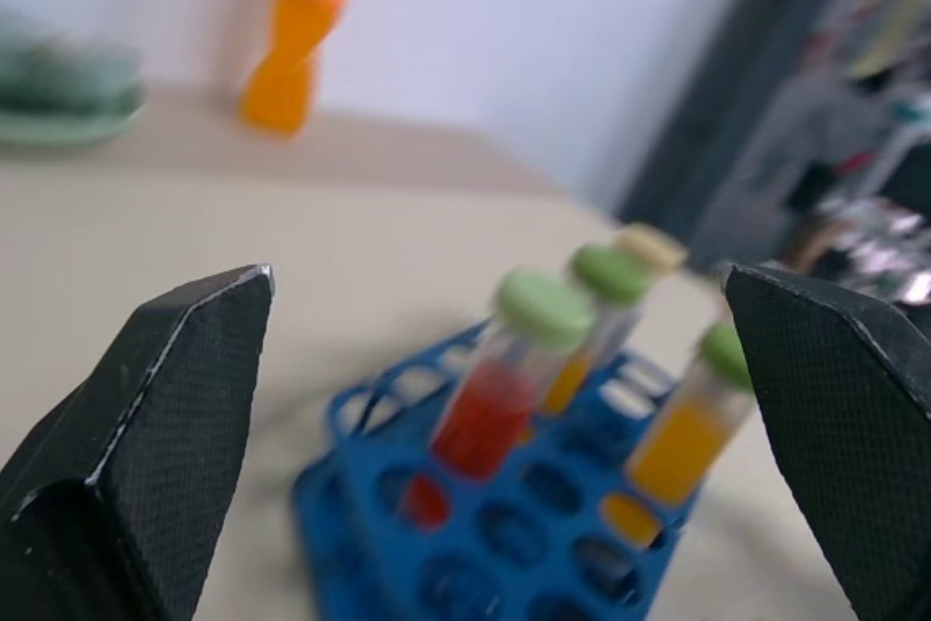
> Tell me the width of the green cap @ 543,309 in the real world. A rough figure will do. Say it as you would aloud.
three centimetres
